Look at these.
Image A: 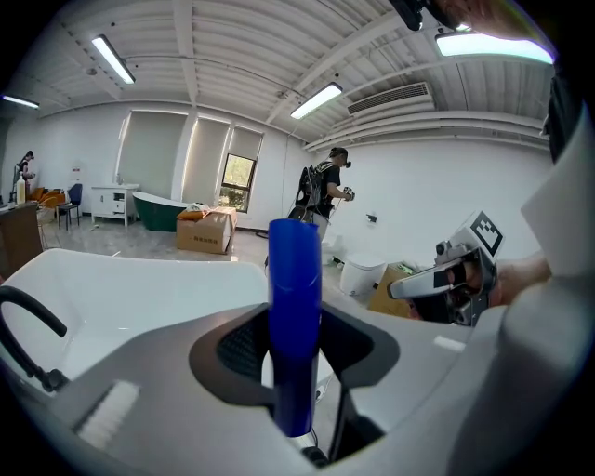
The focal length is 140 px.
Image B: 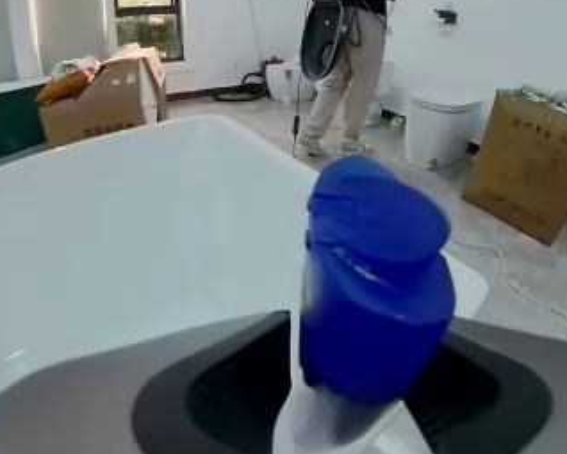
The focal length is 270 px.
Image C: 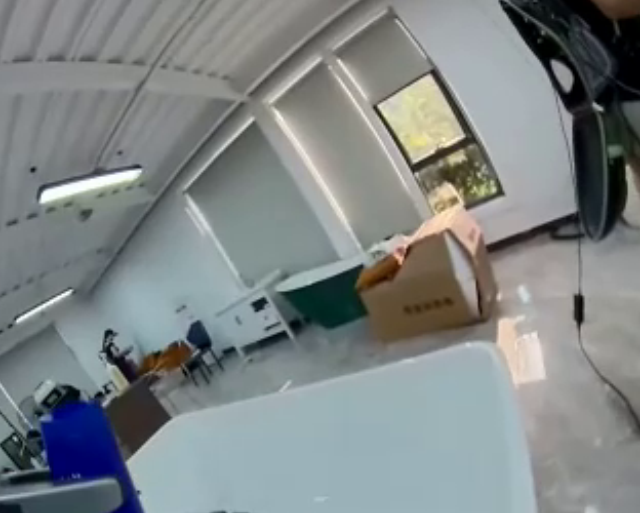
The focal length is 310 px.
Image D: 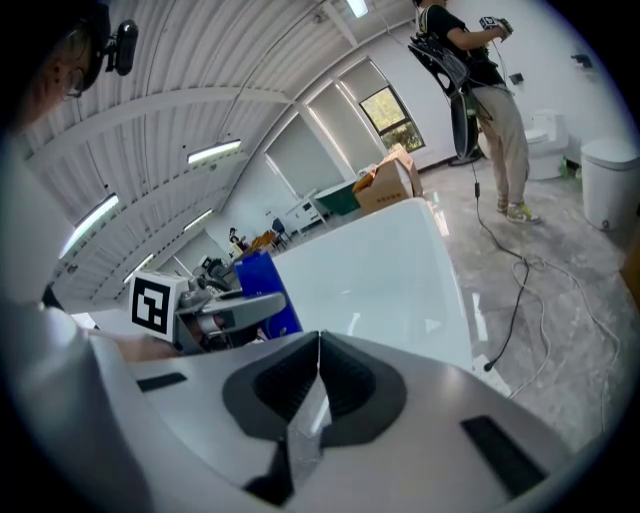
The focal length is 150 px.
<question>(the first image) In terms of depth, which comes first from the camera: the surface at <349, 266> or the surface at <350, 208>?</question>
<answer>The surface at <349, 266>.</answer>
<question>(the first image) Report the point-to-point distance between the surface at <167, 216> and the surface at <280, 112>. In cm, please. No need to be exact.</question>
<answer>About 318 cm.</answer>
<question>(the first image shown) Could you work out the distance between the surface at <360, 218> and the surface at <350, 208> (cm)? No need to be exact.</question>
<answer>About 33 cm.</answer>
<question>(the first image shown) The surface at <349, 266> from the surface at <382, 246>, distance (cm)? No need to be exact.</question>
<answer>About 87 cm.</answer>
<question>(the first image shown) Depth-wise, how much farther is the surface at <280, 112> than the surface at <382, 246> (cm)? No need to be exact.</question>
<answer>About 40 cm.</answer>
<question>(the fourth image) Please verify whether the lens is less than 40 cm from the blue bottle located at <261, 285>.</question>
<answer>Yep.</answer>
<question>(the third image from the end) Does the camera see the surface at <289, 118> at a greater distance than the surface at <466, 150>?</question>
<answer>Yep.</answer>
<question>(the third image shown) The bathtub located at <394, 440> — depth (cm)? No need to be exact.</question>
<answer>About 79 cm.</answer>
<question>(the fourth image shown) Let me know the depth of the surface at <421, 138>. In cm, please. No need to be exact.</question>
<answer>About 218 cm.</answer>
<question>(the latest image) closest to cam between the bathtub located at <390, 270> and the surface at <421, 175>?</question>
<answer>The bathtub located at <390, 270>.</answer>
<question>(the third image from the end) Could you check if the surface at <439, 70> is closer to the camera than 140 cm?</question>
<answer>Nope.</answer>
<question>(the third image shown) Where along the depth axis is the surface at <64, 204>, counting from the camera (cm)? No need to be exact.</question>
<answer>About 290 cm.</answer>
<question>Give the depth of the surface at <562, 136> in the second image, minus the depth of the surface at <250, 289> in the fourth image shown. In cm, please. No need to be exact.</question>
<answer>54 cm.</answer>
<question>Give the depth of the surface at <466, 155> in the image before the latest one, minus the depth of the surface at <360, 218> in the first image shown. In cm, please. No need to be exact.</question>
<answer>80 cm.</answer>
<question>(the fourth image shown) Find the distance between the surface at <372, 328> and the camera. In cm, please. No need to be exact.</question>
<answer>About 73 cm.</answer>
